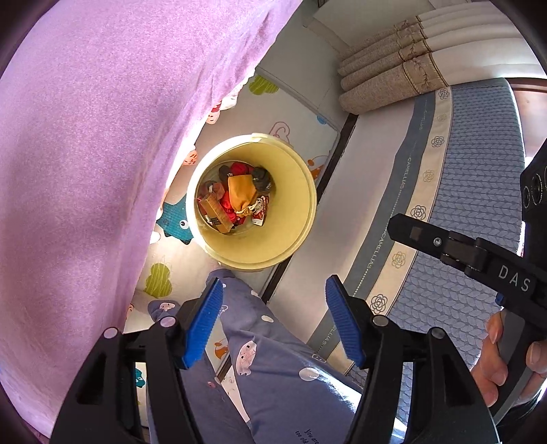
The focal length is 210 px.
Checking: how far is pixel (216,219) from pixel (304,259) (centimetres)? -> 30.6cm
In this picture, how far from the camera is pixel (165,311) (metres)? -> 0.563m
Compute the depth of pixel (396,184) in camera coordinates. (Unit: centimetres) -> 42.4cm
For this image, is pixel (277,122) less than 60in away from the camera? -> Yes
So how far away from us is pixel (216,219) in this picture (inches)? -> 24.9in
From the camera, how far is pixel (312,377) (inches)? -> 9.1in
